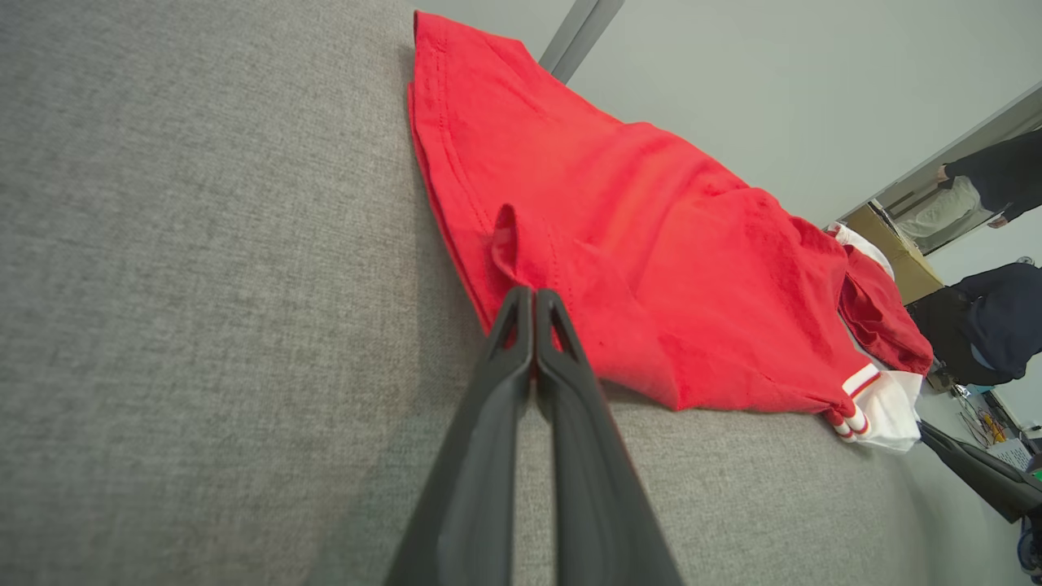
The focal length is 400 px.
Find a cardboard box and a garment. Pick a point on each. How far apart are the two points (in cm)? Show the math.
Cardboard box: pixel (917, 279), depth ≈ 97.1 cm
Garment: pixel (588, 208), depth ≈ 20.6 cm
Gap across the image ≈ 98.2 cm
Depth gap = 97.1 - 20.6 = 76.5 cm
Straight-line distance = √(gap across the image² + depth gap²) = √(98.2² + 76.5²) = 124.5 cm
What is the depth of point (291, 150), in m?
0.14
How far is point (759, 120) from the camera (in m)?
0.74
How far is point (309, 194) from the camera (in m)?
0.13
